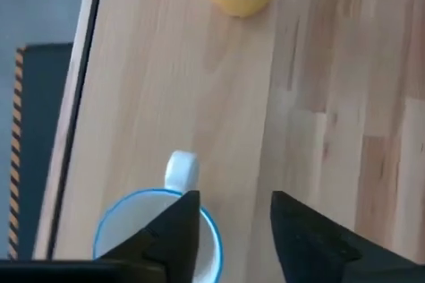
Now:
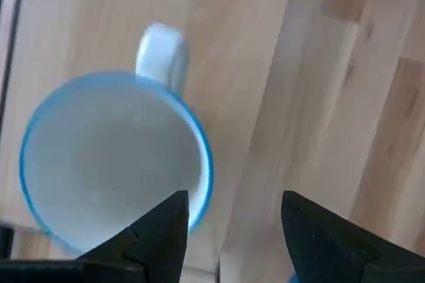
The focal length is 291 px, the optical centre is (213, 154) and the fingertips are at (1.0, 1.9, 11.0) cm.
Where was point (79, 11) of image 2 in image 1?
[117, 135]
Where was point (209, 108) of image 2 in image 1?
[216, 194]
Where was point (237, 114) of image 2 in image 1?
[238, 196]
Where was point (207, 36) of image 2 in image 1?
[210, 141]
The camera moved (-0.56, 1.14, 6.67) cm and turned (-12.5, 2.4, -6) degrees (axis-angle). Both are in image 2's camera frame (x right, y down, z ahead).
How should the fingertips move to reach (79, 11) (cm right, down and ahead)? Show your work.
Match in image 1: (117, 135)
Lens distortion: small
With the camera's turn undone = (117, 135) rotated by (12.5, -2.4, 6) degrees = (105, 57)
Disparity in y = 57 − 11 = 46 px
Pixels from centre = 57 − 154 = -97 px
Depth = (focal length × move down − pixels from centre × move ahead) ÷ disparity = (291 × 1.14 − (-97) × 6.67) ÷ 46 = (331.74 − (-646.99)) ÷ 46 = 978.73 ÷ 46 = 21.3 cm
Right of the camera ≈ -9.9 cm
Down from the camera ≈ -10.6 cm
From the fingertips = (right, down, depth) − fingertips = (-9.9, -10.6, 21.3) − (1.0, 1.9, 11.0) = (-10.9, -12.5, 10.3) cm
Between the fingers? no
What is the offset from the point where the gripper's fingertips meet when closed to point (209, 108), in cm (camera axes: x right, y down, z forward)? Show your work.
Match in image 1: (216, 194)
Lens distortion: small
With the camera's turn undone = (216, 194) rotated by (12.5, -2.4, 6) degrees = (203, 130)
Disparity in y = 130 − 108 = 22 px
Pixels from centre = 130 − 154 = -24 px
Depth = (focal length × move down − pixels from centre × move ahead) ÷ disparity = (291 × 1.14 − (-24) × 6.67) ÷ 22 = (331.74 − (-160.08)) ÷ 22 = 491.82 ÷ 22 = 22.4 cm
Right of the camera = (x − centre x) × depth ÷ focal length = (209 − 213) × 22.4 ÷ 291 = -0.3 cm
Down from the camera = (y − centre y) × depth ÷ focal length = (108 − 154) × 22.4 ÷ 291 = -3.5 cm
From the fingertips = (right, down, depth) − fingertips = (-0.3, -3.5, 22.4) − (1.0, 1.9, 11.0) = (-1.3, -5.4, 11.4) cm
Between the fingers? no
